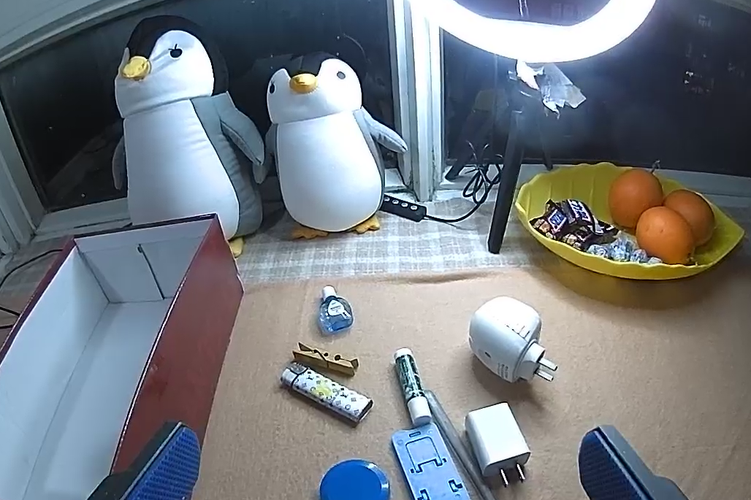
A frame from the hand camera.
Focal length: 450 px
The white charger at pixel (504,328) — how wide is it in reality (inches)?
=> 2.2 inches
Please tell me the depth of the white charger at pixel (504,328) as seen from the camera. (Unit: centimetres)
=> About 34.9 centimetres from the camera.
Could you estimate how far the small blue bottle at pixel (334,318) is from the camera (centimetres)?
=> The depth is 42.0 centimetres.
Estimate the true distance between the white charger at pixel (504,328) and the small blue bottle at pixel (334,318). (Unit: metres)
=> They're about 0.159 metres apart.
